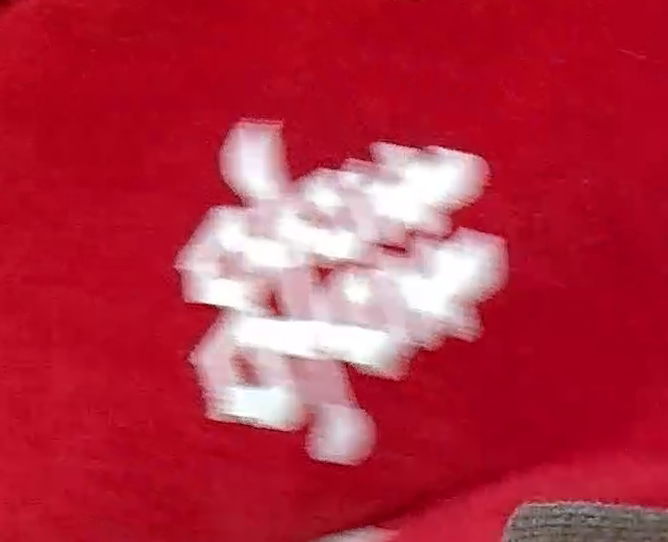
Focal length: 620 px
Prompt: Compute the depth of the surface at (570,391) in camera coordinates.
a: 13.9 cm
b: 34.3 cm
c: 21.8 cm
Response: b

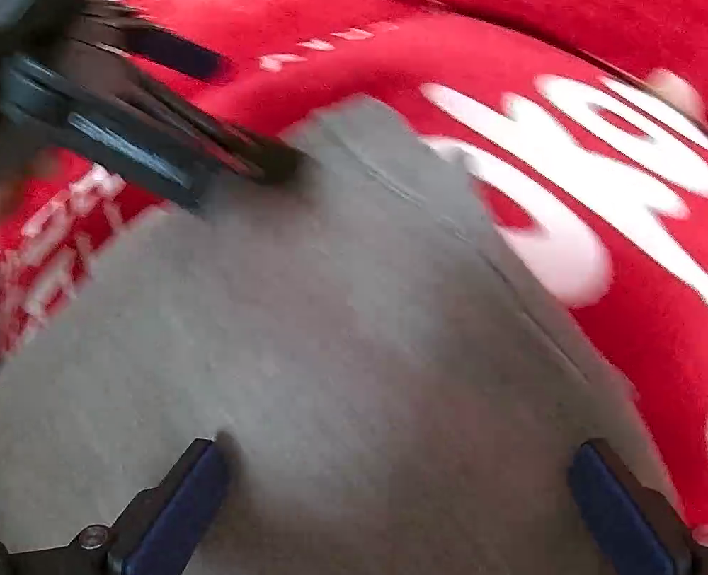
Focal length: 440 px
Prompt: Compute the depth of the surface at (592,388) in camera coordinates.
a: 1.3 cm
b: 11.9 cm
c: 5.6 cm
d: 2.7 cm
Response: b

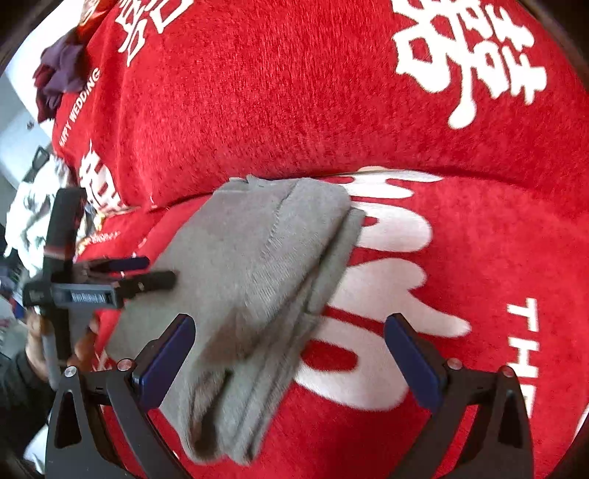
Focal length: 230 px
Prompt: Compute the depth of the surface at (319,164) in camera coordinates.
a: 25.7 cm
b: 66.4 cm
c: 41.3 cm
d: 16.0 cm
Response: a

